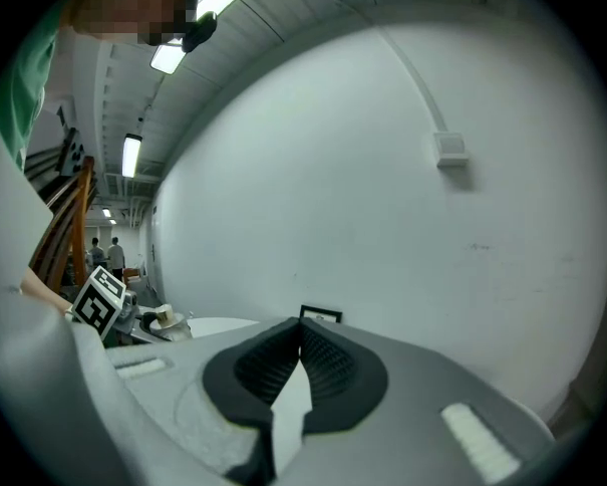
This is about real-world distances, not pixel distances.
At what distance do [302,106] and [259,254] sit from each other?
693 millimetres

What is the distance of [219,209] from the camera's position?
834mm

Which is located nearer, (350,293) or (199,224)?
(350,293)

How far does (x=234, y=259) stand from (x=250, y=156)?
0.549 m

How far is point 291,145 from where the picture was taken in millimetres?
568

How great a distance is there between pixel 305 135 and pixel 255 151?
29.5 centimetres

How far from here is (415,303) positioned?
14.03 inches

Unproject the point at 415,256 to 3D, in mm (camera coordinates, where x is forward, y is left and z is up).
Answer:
(362, -309, -38)

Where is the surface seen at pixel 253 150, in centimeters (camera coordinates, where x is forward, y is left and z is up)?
(68.9, 25.8, 48.1)

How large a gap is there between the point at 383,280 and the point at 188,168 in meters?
1.806

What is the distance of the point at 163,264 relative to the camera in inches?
66.59

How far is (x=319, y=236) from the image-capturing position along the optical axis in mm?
510

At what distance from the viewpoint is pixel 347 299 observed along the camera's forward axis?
459 mm

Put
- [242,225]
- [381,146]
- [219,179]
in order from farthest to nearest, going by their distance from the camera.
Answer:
[219,179], [242,225], [381,146]

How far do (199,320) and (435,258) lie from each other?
3.041ft

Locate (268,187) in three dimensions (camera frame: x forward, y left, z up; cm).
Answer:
(62.9, 15.3, 24.4)

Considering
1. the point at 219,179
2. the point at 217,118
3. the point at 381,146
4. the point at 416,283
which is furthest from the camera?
the point at 217,118

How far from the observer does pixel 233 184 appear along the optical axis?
76.7 centimetres

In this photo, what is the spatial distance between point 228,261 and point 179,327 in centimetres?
63.7

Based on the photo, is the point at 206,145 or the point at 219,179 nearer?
the point at 219,179

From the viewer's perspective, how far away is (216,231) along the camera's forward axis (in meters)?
0.850

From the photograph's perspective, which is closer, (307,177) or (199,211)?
(307,177)

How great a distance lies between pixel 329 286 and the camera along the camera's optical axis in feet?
1.615
